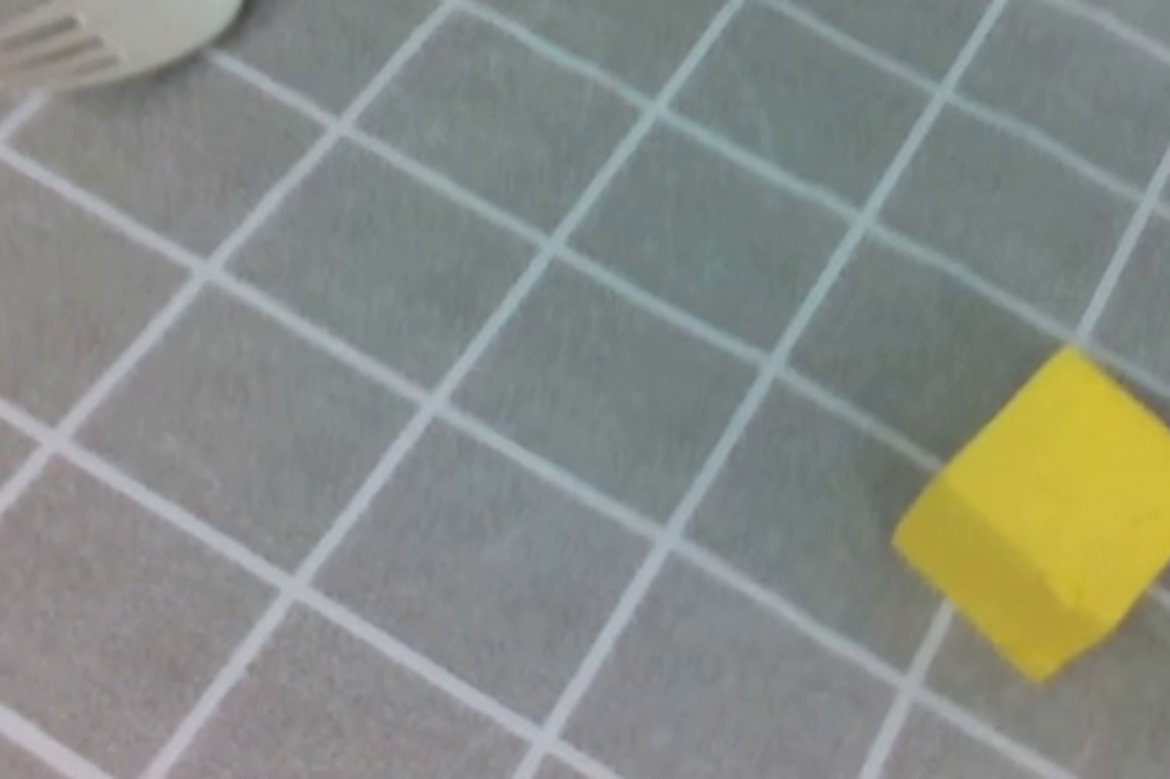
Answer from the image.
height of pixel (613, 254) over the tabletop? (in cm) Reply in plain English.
Its height is 0.0 centimeters.
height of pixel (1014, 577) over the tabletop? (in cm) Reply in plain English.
It's 2.5 centimeters up.
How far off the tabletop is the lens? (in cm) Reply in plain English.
It's 25.2 centimeters up.
